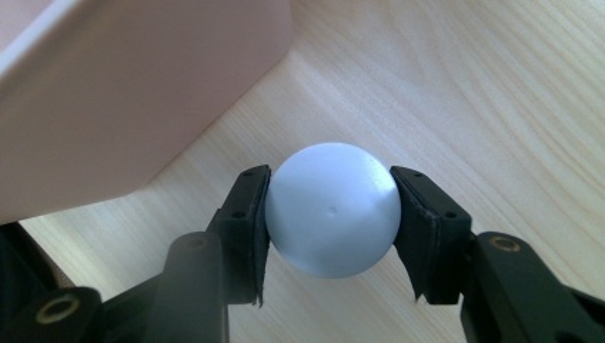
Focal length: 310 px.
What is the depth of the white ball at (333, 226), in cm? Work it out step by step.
Actual span ≈ 3.6 cm
Endpoints: (333, 143), (333, 276)
Span in pixels = 276 - 143 = 133 px
Depth = focal length × actual span / span in pixels = 310 × 3.6 / 133 = 8.4 cm
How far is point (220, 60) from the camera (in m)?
0.122
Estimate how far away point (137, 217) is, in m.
0.192
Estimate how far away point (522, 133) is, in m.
0.174
